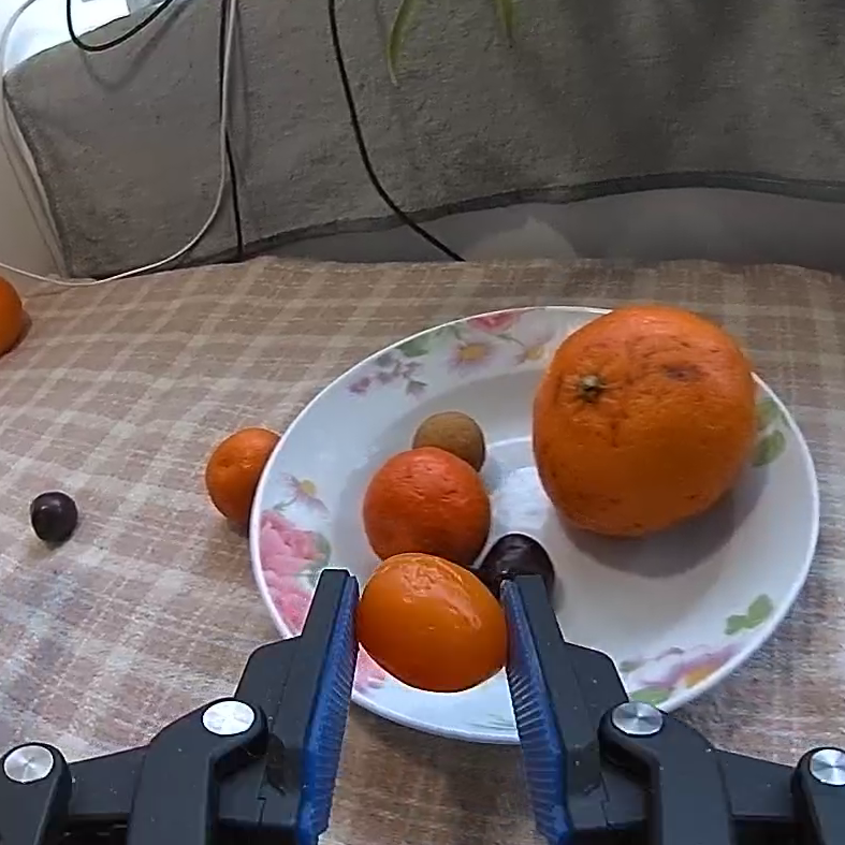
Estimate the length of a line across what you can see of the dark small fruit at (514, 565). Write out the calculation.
Real span ≈ 2.2 cm
Edges: (478, 565), (552, 565)
Apparent span = 552 - 478 = 74 px
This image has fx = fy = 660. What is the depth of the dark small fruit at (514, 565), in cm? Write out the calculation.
Distance = focal length * real span / apparent span = 660 * 2.2 / 74 = 19.6 cm
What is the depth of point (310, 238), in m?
0.43
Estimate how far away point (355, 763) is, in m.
0.17
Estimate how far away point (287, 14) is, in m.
0.33
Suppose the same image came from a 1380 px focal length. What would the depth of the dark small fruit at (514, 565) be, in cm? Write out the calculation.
Distance = focal length * real span / apparent span = 1380 * 2.2 / 74 = 41.0 cm
